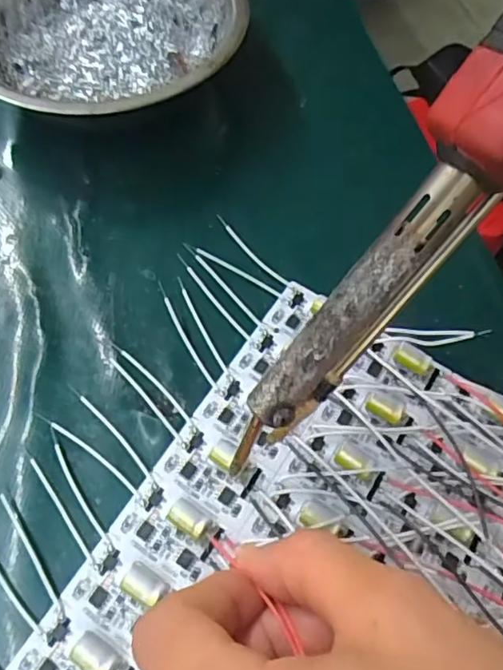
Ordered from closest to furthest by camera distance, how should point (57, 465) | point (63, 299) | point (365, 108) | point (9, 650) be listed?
point (9, 650), point (57, 465), point (63, 299), point (365, 108)

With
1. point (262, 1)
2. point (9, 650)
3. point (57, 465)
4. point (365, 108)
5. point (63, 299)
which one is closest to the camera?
point (9, 650)

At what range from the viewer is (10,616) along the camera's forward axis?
176 mm

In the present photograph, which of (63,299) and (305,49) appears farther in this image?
(305,49)

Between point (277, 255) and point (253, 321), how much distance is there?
0.107ft

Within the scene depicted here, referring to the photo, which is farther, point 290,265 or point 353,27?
point 353,27

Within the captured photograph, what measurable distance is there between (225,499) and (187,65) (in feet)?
0.651

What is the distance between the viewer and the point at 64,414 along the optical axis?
0.203 meters

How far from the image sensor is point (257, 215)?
0.244 meters

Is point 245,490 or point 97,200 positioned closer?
point 245,490

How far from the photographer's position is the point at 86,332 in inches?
8.58

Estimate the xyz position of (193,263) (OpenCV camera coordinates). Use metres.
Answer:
(-0.023, -0.028, 0.222)

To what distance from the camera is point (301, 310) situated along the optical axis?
0.730ft

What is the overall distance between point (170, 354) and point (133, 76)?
0.448ft

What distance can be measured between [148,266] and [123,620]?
0.126 meters

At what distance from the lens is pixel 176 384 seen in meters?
0.210

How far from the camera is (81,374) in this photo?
0.211 metres

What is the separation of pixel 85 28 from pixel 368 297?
21.2 cm

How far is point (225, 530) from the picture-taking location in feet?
0.616

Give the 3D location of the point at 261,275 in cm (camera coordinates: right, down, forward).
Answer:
(0.4, -2.4, 23.0)

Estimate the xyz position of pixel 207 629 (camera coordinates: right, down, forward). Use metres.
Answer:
(-0.010, 0.065, 0.130)

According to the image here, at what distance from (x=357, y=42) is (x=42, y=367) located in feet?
0.733

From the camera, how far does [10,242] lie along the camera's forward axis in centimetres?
23.4
